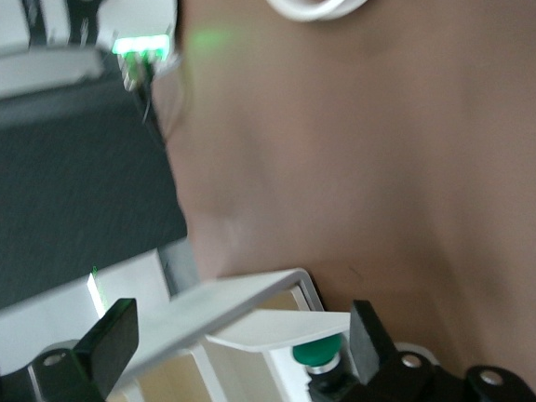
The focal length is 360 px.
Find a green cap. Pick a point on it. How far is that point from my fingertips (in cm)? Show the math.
Where the fingertips would meet: pixel (243, 319), depth ≈ 16.4 cm
Green cap: pixel (317, 353), depth ≈ 26.4 cm
Forward = object depth - fingertip depth = 26.4 - 16.4 = 10.0 cm
Right of the fingertips ≈ 4.8 cm
Down from the fingertips ≈ 6.3 cm
Total distance = √(forward² + right² + down²) = √(10.0² + 4.8² + 6.3²) = 12.8 cm
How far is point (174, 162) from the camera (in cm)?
72.4
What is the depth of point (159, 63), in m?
0.567
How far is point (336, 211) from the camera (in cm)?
36.7
